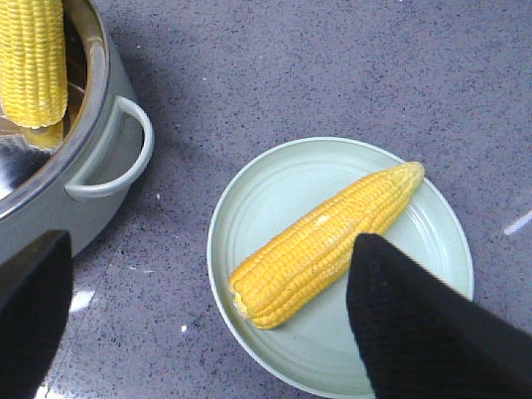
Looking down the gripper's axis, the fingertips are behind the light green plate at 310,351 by 0.179 m.
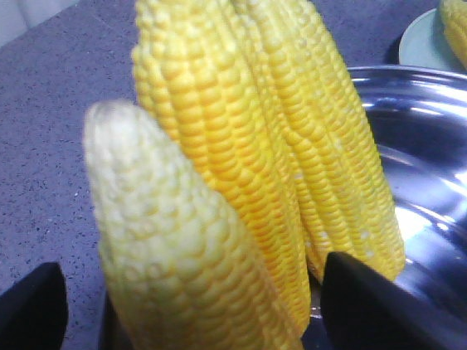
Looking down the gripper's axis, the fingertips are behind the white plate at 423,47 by 0.310 m.
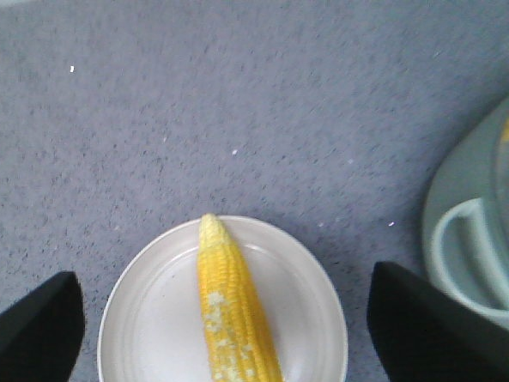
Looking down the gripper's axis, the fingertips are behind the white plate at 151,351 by 0.176 m.
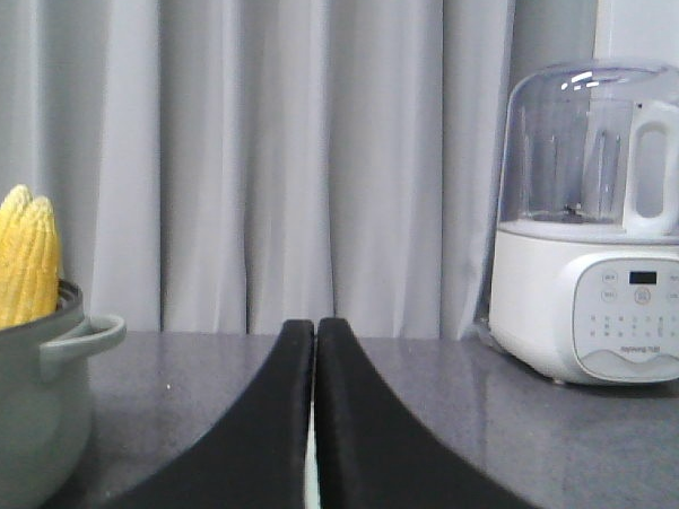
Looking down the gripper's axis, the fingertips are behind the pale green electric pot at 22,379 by 0.181 m.
